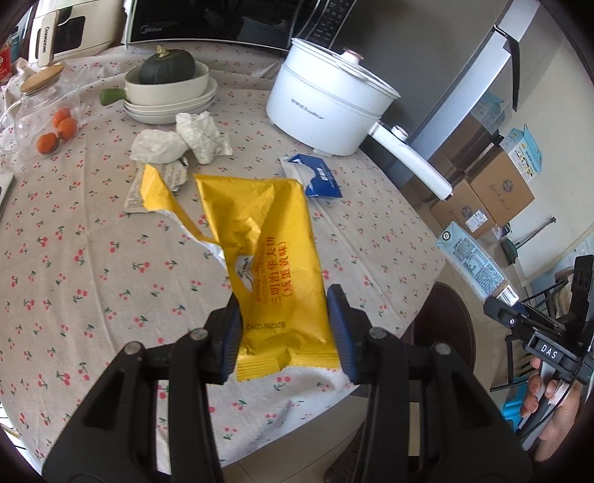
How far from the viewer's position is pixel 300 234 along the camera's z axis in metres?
0.131

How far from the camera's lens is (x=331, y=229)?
1.010 ft

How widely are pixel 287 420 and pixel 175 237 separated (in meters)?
0.225

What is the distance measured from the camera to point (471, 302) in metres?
0.888

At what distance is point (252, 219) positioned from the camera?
13.2 centimetres

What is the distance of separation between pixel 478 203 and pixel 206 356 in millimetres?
1357

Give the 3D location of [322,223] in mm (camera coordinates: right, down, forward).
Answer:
(47, -14, 306)

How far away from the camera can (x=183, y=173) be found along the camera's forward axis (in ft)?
0.820

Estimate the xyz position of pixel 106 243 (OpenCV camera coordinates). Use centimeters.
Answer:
(-19.0, 1.1, 18.5)

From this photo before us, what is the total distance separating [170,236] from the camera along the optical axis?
22.3 cm

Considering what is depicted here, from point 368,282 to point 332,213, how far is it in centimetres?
11.2

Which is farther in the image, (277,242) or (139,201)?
(139,201)

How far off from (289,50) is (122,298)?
1.777ft

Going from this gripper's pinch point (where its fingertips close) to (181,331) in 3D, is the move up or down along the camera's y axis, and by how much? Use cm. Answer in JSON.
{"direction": "down", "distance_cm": 5.3}

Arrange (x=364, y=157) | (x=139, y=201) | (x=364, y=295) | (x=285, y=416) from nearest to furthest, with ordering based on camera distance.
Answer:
(x=285, y=416) → (x=139, y=201) → (x=364, y=295) → (x=364, y=157)

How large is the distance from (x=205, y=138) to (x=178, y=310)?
0.202 m

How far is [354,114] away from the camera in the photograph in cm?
33.7

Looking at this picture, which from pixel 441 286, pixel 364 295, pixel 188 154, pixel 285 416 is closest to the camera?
pixel 285 416

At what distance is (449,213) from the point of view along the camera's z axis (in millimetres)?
1058

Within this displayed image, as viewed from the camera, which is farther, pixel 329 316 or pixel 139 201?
pixel 139 201

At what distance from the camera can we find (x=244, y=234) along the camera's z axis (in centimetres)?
12.9

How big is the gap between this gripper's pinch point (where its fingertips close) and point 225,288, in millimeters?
108

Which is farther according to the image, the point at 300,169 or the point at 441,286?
the point at 441,286

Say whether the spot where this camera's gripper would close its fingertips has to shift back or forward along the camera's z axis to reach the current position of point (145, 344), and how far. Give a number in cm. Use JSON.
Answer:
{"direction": "forward", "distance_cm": 2.5}

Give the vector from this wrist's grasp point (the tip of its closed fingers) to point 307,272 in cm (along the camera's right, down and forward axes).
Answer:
(1.1, -1.4, -1.0)

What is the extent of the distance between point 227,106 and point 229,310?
0.427 metres

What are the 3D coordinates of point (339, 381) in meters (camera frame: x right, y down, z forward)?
(0.052, 0.146, 0.188)
